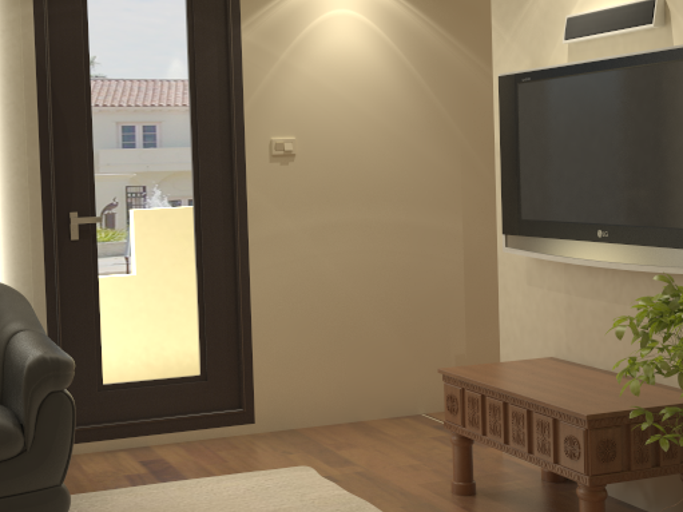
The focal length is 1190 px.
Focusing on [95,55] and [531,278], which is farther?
[95,55]

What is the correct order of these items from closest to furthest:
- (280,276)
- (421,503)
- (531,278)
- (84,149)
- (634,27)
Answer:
1. (634,27)
2. (421,503)
3. (531,278)
4. (84,149)
5. (280,276)

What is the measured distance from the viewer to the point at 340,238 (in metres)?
6.05

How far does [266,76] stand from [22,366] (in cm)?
206

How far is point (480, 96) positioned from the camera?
6327 mm

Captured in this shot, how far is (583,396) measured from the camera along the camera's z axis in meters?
4.20

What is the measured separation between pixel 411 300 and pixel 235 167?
1184 mm

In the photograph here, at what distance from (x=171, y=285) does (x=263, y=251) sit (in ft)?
1.60

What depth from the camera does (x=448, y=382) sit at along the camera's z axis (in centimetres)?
477

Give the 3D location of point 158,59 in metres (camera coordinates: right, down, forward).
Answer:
(-0.89, -0.95, 5.67)

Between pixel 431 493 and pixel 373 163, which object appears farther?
pixel 373 163

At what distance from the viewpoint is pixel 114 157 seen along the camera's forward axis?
221 inches

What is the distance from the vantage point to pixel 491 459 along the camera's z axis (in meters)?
5.33

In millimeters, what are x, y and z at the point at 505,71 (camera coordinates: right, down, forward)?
(717, -808, 5217)

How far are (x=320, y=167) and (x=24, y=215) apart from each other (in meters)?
1.50

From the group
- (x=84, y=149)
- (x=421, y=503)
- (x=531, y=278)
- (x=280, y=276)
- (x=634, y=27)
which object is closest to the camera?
(x=634, y=27)

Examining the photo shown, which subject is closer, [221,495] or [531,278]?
[221,495]

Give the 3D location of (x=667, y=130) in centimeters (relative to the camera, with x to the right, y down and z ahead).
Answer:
(110, -43, 409)

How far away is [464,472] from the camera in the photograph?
4.77 metres

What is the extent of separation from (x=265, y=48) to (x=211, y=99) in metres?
0.37

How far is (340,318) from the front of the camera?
6078 millimetres

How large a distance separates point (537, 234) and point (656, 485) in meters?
1.07

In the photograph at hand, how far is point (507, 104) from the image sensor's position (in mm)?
5007
